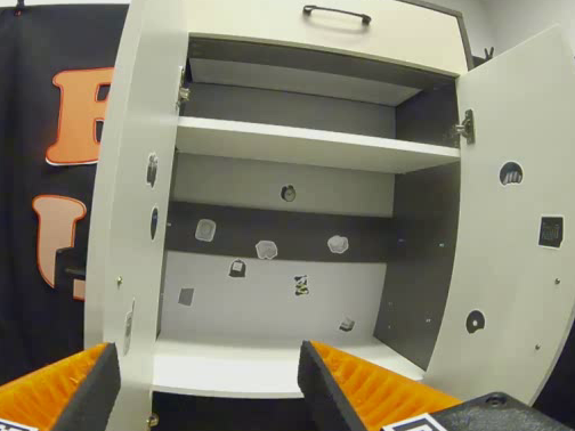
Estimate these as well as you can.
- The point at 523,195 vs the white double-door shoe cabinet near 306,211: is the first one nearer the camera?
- Yes
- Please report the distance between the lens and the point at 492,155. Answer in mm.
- Depth: 291 mm.
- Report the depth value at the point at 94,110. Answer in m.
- Depth: 0.452 m.
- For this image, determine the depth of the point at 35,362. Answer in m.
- I'd say 0.480 m.
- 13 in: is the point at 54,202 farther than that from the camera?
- Yes
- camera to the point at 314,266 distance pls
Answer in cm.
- Roughly 47.5 cm from the viewpoint.
